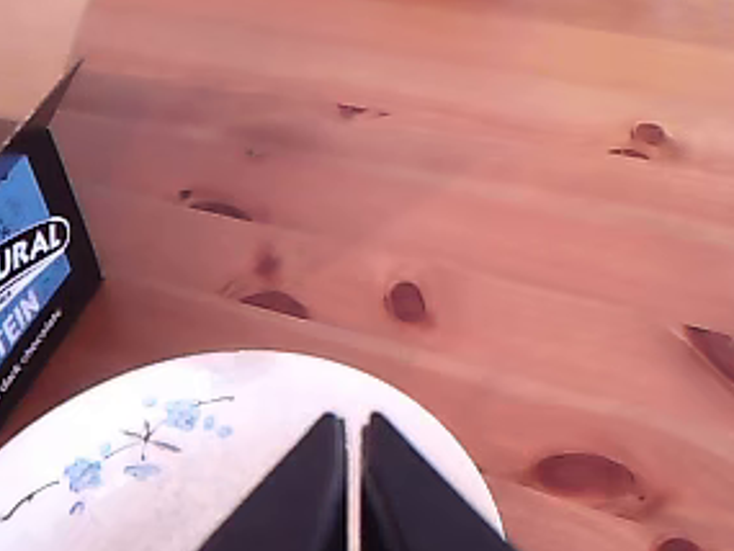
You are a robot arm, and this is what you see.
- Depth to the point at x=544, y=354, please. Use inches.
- It's 18.0 inches away.
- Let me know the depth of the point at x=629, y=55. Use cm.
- Depth: 58.8 centimeters.
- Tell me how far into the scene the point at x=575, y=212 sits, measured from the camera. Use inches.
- Somewhere near 20.1 inches.
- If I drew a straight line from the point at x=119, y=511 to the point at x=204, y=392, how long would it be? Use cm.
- approx 5.0 centimeters
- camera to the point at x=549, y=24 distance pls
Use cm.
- Looks like 61.5 centimeters.
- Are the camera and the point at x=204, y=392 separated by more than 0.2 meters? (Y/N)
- Y
